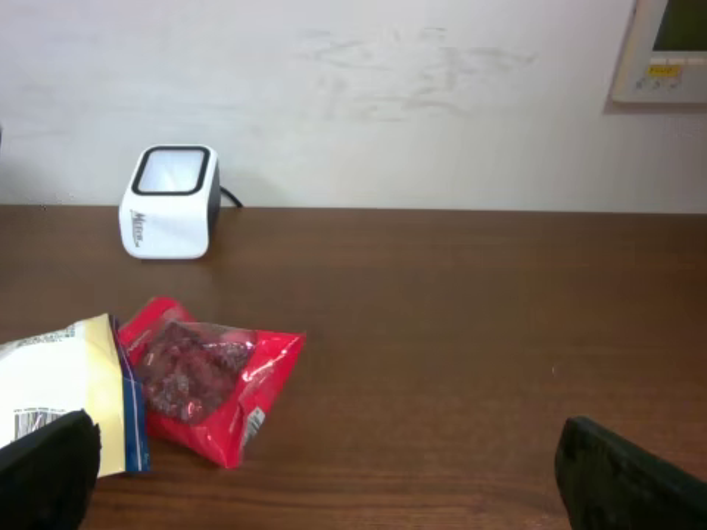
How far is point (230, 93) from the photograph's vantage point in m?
0.548

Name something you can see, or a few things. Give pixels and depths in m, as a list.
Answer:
- pale wall (448, 89): 0.555 m

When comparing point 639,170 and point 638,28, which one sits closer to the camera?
point 638,28

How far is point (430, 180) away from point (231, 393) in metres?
0.413

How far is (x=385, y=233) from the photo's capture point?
1.860 ft

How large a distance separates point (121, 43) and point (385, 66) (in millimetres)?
297

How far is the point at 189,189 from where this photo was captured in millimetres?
488

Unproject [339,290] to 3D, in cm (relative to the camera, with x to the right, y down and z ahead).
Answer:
(-1.4, 2.4, 45.3)

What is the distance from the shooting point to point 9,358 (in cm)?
25.3

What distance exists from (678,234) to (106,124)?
27.62 inches

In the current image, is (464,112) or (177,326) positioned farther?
(464,112)

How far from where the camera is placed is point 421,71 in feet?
1.785

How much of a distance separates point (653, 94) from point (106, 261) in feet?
2.081

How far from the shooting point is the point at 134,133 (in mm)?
566

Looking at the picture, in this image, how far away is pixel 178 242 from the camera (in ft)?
1.573

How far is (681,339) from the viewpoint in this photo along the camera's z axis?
0.412 meters

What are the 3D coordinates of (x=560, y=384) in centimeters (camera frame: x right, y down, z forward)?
(15.0, 8.7, 35.6)

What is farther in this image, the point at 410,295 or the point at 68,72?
the point at 68,72
